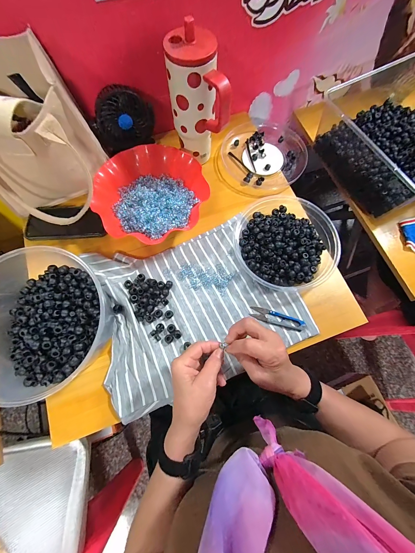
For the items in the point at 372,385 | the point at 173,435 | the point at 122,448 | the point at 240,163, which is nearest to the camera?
the point at 173,435

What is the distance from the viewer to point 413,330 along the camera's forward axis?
58.9cm

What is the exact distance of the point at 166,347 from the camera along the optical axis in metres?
0.416

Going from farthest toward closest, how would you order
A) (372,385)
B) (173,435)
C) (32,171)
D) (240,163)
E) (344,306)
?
(372,385), (240,163), (344,306), (32,171), (173,435)

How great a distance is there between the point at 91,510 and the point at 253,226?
30.70 inches

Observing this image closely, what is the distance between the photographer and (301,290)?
19.19 inches

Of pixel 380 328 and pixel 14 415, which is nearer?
pixel 380 328

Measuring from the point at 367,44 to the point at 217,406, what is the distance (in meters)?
0.952

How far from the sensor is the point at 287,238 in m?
0.456

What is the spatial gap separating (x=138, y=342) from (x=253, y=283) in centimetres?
24.4

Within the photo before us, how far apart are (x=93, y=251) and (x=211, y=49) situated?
41.0 centimetres

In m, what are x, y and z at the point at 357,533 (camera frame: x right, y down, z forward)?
(0.109, 0.188, 0.166)

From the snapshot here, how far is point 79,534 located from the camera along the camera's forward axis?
1.589ft

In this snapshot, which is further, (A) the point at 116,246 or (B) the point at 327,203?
(B) the point at 327,203

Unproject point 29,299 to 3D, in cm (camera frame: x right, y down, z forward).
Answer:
(-31.3, 4.0, 40.1)

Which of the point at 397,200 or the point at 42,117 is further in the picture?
the point at 397,200

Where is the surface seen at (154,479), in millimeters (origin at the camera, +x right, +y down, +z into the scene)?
(-76, 289, 324)

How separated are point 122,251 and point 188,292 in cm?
16.9

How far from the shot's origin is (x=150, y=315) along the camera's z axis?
16.76 inches

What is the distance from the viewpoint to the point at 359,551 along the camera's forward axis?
0.161 metres

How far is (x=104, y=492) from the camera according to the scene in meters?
0.609

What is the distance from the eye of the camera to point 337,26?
0.504 meters

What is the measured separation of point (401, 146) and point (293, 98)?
30.5 cm
